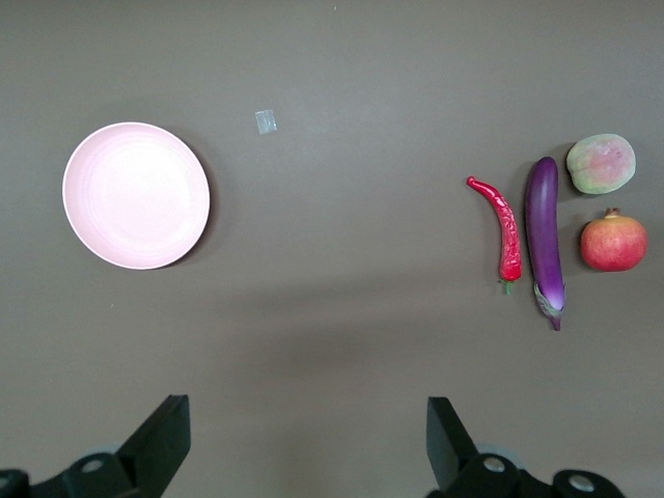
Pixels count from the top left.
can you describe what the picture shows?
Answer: a gray tabletop seen from above with an empty plate on the left, some fruit and vegetables on the right, and black gripper parts along the bottom edge.
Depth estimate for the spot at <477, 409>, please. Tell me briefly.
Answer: Approximately 61.6 cm.
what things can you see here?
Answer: there's a pink plate, a red chili pepper, a purple eggplant, a peach, a pomegranate, a small piece of clear tape and two black gripper fingers.
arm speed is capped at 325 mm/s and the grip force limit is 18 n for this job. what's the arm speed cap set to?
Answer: 325 mm/s
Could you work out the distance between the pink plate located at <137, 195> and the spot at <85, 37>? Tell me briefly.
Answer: Somewhere around 21.8 cm.
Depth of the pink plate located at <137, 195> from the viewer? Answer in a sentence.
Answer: I'd estimate 55.9 cm.
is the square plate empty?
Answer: it's empty, but the plate is round
